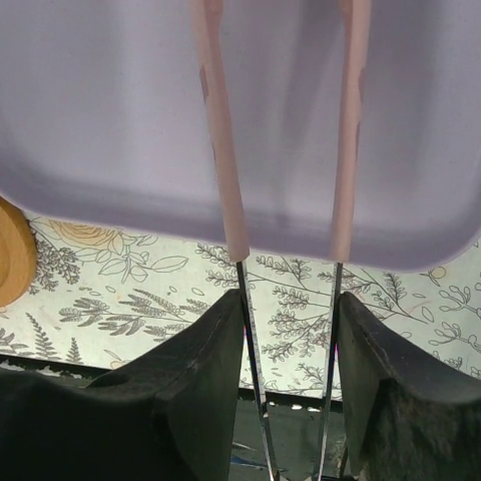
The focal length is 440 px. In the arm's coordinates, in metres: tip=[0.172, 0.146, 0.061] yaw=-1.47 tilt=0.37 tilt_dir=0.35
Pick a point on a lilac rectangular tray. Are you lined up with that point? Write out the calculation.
Lilac rectangular tray: pixel (74, 80)
Spot straight below the gripper: (303, 225)
Offset right in the picture: about -0.093 m
Offset up in the picture: about 0.063 m
Picture right, in the arm's axes = (cos(yaw), sin(yaw)) = (cos(-1.47), sin(-1.47)) = (0.101, -0.995)
Picture up, in the arm's axes = (-sin(yaw), cos(yaw)) = (0.995, 0.101)
Move = offset right * picture right + offset up * picture up = -0.093 * (0.101, -0.995) + 0.063 * (0.995, 0.101) = (0.053, 0.099) m
New position = tip + move = (0.172, 0.146) + (0.053, 0.099) = (0.225, 0.245) m
Length of the move = sqrt(0.053^2 + 0.099^2) = 0.112 m
Lined up (within 0.02 m)? 0.112 >= 0.02, so no
